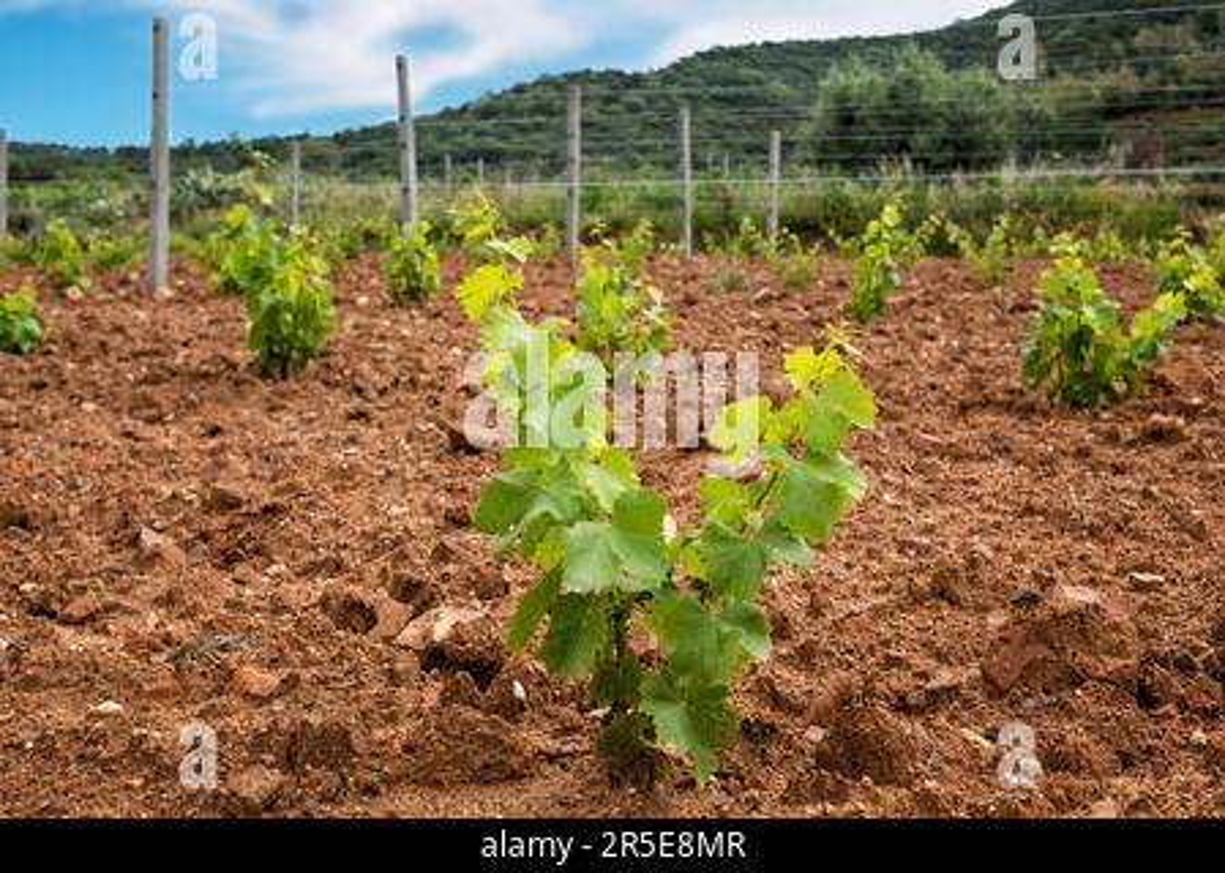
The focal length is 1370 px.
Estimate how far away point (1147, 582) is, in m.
3.668
